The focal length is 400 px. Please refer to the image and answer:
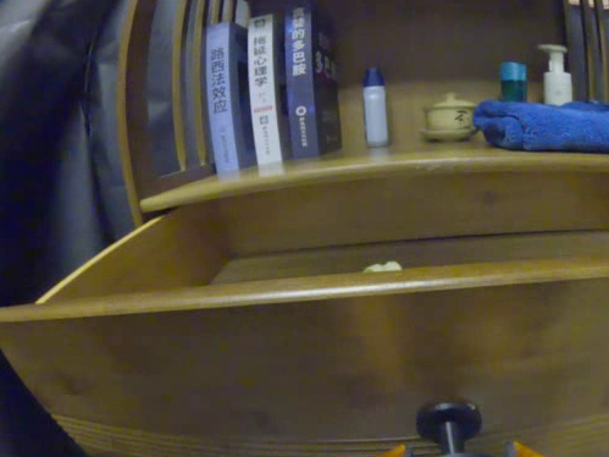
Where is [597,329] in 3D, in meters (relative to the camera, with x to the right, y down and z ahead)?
(0.106, 0.041, 0.114)

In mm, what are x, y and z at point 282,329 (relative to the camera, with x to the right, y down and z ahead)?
(-9, 42, 146)

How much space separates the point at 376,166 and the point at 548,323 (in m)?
0.220

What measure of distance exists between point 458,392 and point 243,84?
1.691 ft

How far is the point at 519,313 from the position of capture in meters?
0.120

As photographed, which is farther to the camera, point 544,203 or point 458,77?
point 458,77

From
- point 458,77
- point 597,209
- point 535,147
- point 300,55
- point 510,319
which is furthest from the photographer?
point 458,77

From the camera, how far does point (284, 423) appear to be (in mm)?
163

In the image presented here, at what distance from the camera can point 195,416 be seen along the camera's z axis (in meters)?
0.177

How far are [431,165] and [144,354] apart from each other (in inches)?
9.81

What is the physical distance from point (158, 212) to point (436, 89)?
1.552 feet

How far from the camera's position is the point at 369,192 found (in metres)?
0.443

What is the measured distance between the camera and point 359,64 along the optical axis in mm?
627

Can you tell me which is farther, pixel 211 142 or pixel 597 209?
pixel 211 142

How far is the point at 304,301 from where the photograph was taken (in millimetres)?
140

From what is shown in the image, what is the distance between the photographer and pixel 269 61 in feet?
1.653

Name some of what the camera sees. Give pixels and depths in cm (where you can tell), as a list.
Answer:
- small bottle (375, 108): 54.7 cm
- drawer (431, 348): 13.3 cm
- lidded cup (450, 116): 50.6 cm
- folded blue towel (570, 126): 29.9 cm
- dark knob (454, 450)

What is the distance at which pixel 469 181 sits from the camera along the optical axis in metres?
0.408
